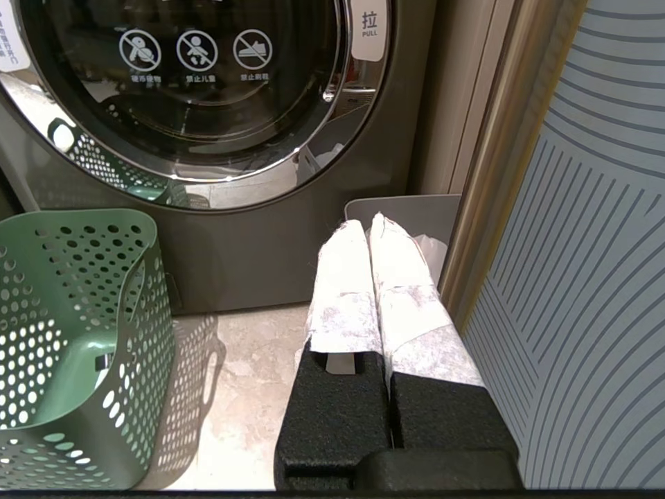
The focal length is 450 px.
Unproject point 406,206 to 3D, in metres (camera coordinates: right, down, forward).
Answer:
(0.133, -0.077, 0.797)

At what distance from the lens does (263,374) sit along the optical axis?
876mm

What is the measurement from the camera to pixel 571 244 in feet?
1.074

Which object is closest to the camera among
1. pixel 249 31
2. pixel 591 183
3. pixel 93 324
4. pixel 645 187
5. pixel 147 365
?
pixel 645 187

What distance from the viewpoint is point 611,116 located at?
26.4 cm

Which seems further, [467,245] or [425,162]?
[425,162]

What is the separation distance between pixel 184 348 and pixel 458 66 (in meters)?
0.721

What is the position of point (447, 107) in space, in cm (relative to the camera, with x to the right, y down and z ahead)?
(18.7, -23.0, 72.3)

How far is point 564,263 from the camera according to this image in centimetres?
34.1

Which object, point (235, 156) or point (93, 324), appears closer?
point (235, 156)

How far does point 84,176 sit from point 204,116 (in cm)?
22.0

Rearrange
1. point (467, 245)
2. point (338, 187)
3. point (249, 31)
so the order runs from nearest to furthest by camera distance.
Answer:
1. point (467, 245)
2. point (249, 31)
3. point (338, 187)

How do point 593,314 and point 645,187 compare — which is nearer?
point 645,187

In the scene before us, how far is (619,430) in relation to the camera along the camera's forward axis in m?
0.319

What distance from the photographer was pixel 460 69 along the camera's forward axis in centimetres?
67.3

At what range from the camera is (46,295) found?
31.70 inches

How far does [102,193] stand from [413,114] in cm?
52.7

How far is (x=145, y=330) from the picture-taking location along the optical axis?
672 mm

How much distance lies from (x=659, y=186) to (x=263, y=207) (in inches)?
24.42

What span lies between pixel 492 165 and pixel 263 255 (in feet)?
2.006

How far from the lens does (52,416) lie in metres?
0.779

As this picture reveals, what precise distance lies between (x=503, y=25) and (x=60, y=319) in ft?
2.953

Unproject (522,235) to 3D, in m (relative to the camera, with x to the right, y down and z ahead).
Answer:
(0.158, -0.011, 0.371)
